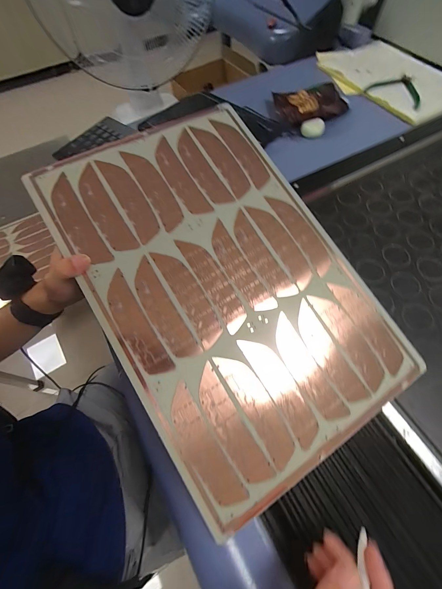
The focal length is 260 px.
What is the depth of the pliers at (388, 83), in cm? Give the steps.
Edge pixels: (363, 89), (419, 106)
Physical size across the view ≈ 14.0 cm
Size in pixels = sqrt((419 - 363)^2 + (106 - 89)^2) = 59 px
Depth = focal length * physical size / size in pixels = 260 * 14.0 / 59 = 61.7 cm
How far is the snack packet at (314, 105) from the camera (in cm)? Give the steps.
Edge pixels: (275, 113), (345, 100)
Physical size across the view ≈ 16.7 cm
Size in pixels = sqrt((345 - 275)^2 + (113 - 100)^2) = 71 px
Depth = focal length * physical size / size in pixels = 260 * 16.7 / 71 = 61.2 cm
